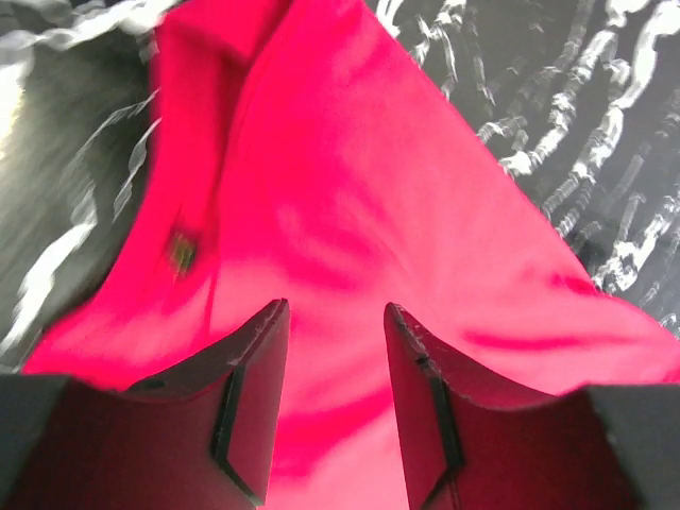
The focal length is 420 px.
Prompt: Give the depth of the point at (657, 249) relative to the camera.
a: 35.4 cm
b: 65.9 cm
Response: a

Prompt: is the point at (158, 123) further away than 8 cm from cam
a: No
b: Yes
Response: b

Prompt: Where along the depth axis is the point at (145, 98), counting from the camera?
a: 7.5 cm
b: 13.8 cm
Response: b

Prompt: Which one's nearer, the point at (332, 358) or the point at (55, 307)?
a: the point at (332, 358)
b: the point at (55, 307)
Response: b

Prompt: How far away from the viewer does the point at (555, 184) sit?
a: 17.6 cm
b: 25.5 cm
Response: b

